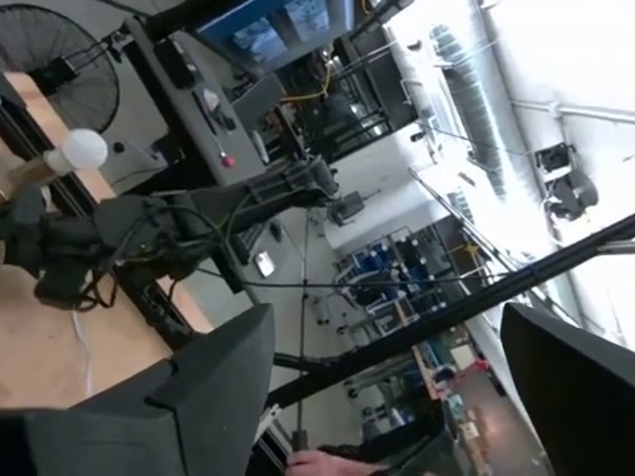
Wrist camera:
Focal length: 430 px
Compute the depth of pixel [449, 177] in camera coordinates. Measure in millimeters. 5213 mm
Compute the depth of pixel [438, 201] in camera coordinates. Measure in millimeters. 5248 mm
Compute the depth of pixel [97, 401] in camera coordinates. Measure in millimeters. 63 mm
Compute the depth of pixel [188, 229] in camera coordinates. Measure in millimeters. 562 mm
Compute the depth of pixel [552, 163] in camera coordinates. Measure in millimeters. 3986 mm
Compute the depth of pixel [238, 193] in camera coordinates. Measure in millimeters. 611 mm
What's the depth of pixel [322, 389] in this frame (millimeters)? 887 mm
